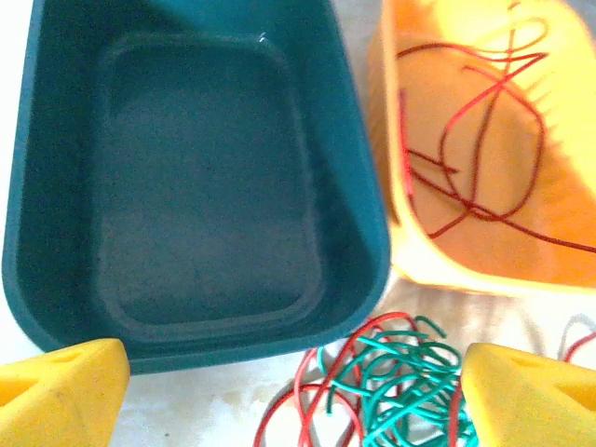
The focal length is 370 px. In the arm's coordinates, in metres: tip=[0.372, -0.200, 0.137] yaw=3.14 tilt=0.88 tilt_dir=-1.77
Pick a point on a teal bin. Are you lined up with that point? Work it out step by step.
Teal bin: pixel (197, 216)
Spot straight below the gripper: (242, 371)
Offset right in the picture ≈ -0.033 m
Offset up in the picture ≈ 0.089 m
Picture right, in the arm's axes = (cos(yaw), sin(yaw)) = (cos(3.14), sin(3.14)) = (-1.000, 0.002)
Picture up, in the arm's axes = (-sin(yaw), cos(yaw)) = (-0.002, -1.000)
Move = offset right · picture right + offset up · picture up = -0.033 · (-1.000, 0.002) + 0.089 · (-0.002, -1.000) = (0.033, -0.089) m
New position = tip + move = (0.372, -0.200) + (0.033, -0.089) = (0.405, -0.289) m
Distance to move = √(0.033² + (-0.089)²) = 0.095 m
Lined up (within 0.02 m)? 0.095 ≥ 0.02, so no
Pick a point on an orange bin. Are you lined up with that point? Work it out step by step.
Orange bin: pixel (485, 256)
Spot straight below the gripper: (242, 371)
Offset right in the picture ≈ 0.165 m
Offset up in the picture ≈ 0.077 m
Picture right, in the arm's axes = (cos(yaw), sin(yaw)) = (cos(3.14), sin(3.14)) = (-1.000, 0.002)
Picture up, in the arm's axes = (-sin(yaw), cos(yaw)) = (-0.002, -1.000)
Move = offset right · picture right + offset up · picture up = 0.165 · (-1.000, 0.002) + 0.077 · (-0.002, -1.000) = (-0.165, -0.077) m
New position = tip + move = (0.372, -0.200) + (-0.165, -0.077) = (0.207, -0.277) m
Distance to move = √((-0.165)² + (-0.077)²) = 0.182 m
Lined up (within 0.02 m)? 0.182 ≥ 0.02, so no
